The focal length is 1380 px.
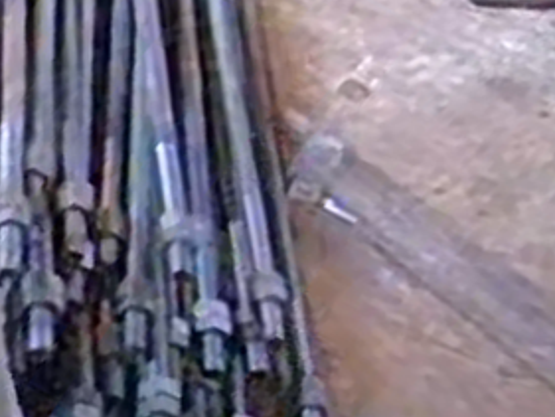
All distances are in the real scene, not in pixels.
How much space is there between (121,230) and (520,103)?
0.381m

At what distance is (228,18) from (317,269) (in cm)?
21.7

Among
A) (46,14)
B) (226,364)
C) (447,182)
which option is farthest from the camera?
(447,182)

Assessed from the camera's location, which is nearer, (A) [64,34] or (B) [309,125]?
(A) [64,34]

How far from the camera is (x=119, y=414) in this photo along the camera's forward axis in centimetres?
62.8

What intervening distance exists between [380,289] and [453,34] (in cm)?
30.3

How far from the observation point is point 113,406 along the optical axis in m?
0.629

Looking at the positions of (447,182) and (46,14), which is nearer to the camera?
(46,14)

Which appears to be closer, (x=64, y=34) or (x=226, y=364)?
(x=226, y=364)

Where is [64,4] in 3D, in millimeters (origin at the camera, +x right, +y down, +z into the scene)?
(-129, -123, 820)

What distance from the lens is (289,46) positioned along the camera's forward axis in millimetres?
1004

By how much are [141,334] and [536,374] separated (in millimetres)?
242

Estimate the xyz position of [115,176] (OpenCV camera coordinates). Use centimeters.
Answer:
(-8.6, -1.7, 72.4)

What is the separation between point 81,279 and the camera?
2.165ft

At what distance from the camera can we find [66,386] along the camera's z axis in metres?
0.623

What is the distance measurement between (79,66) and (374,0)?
1.093 feet

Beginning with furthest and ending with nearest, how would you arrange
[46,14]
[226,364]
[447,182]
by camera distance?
1. [447,182]
2. [46,14]
3. [226,364]

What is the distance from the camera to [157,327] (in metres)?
0.671

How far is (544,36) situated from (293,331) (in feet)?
1.360

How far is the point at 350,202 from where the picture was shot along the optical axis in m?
0.838

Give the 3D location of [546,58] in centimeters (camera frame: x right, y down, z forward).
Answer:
(19.7, -11.1, 102.8)

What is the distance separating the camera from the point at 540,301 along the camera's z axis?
0.819m

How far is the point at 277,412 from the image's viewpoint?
0.709 meters
